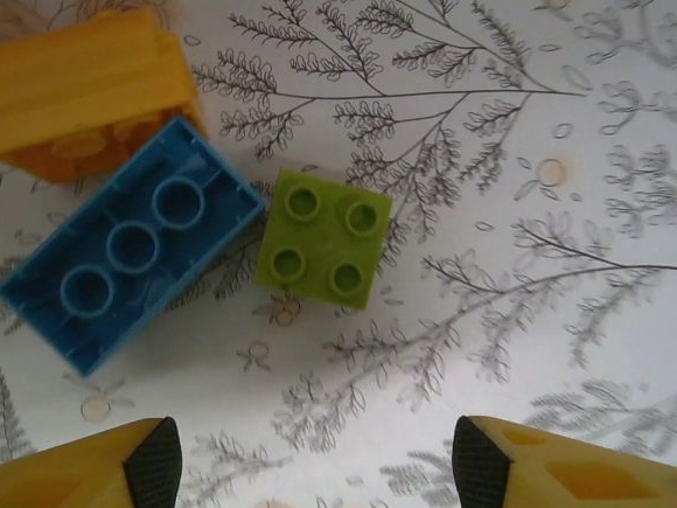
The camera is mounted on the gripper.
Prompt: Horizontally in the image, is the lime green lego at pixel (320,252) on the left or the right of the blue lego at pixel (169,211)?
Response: Right.

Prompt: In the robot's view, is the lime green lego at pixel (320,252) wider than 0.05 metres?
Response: No.

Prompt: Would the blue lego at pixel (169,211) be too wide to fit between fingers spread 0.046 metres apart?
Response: No.

